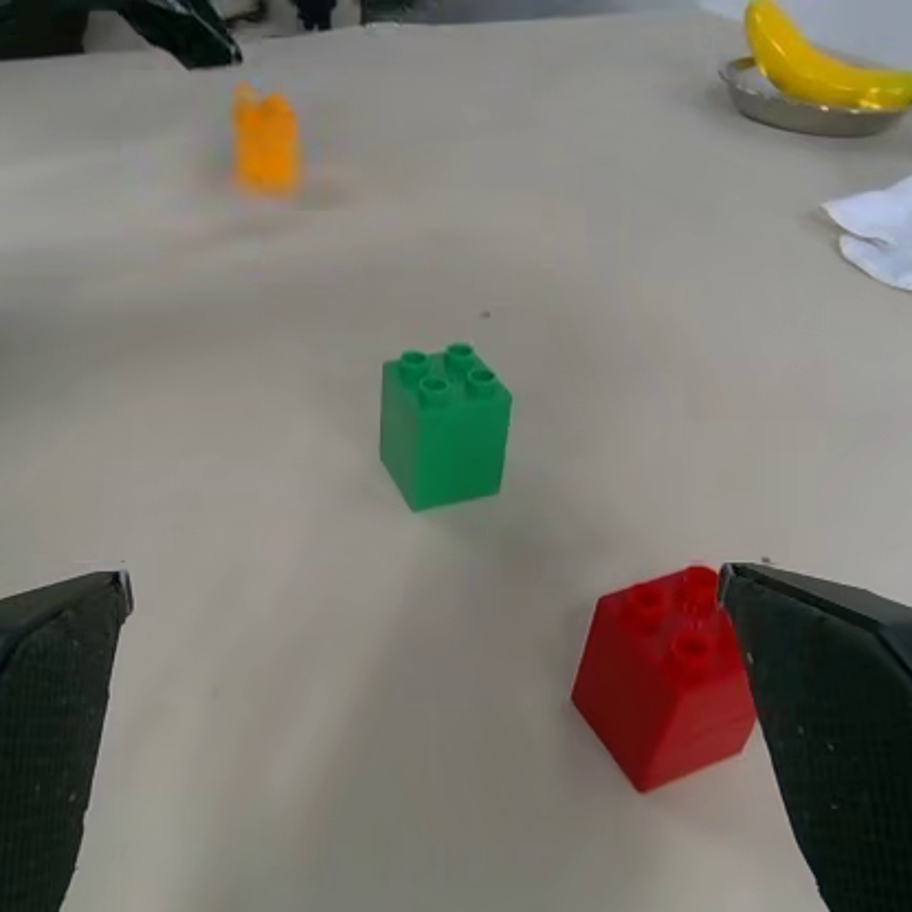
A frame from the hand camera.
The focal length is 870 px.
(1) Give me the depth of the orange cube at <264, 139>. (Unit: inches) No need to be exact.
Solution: 18
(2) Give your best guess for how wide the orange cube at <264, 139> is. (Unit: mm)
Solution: 36
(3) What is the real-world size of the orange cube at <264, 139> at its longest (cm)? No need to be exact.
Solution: 5
